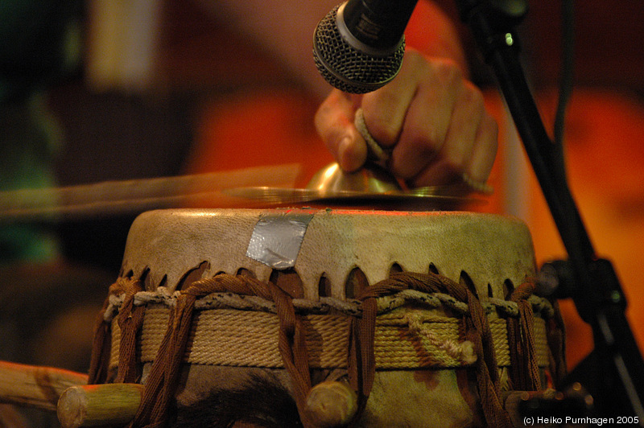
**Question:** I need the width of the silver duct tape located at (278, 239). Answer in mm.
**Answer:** Approximately 35 millimeters.

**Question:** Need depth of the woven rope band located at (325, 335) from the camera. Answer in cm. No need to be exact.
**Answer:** Approximately 46 centimeters.

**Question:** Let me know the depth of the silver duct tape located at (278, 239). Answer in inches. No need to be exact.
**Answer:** Approximately 19 inches.

